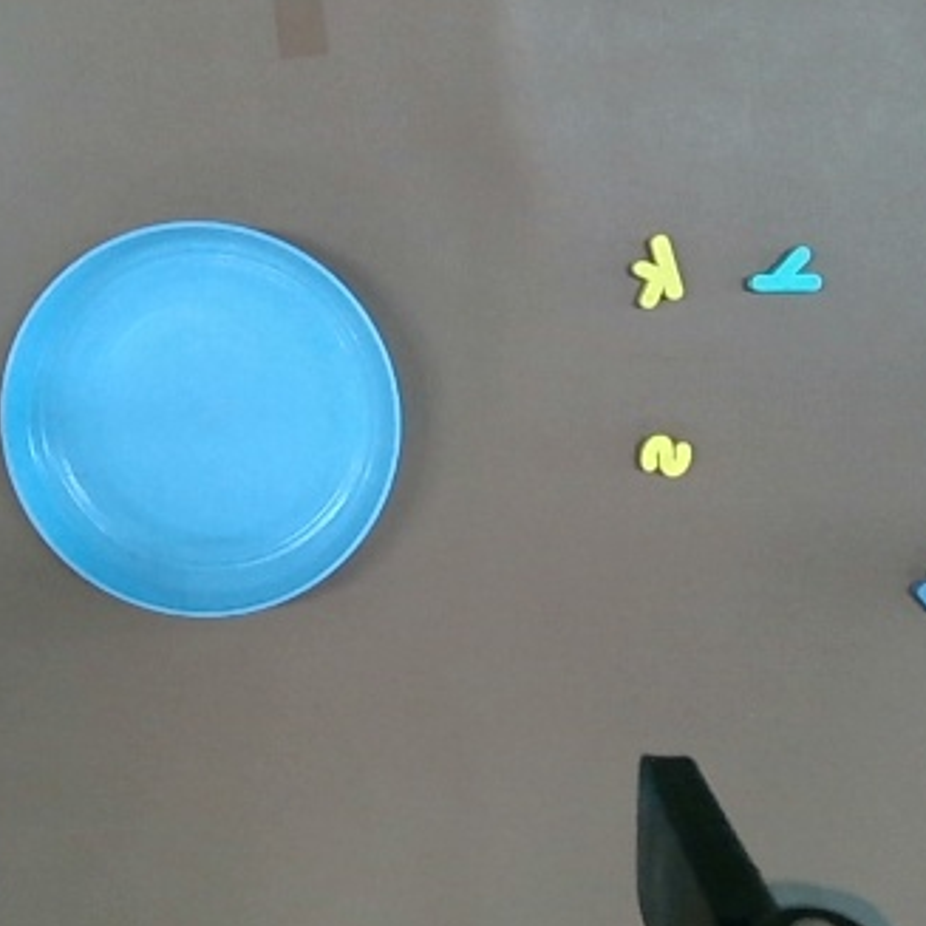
Q1. Relative to my gripper, is the blue plate at column 199, row 383 on the left or the right?
A1. left

Q2. Give me the range from the camera to the blue plate at column 199, row 383.
A2. around 55.6 centimeters

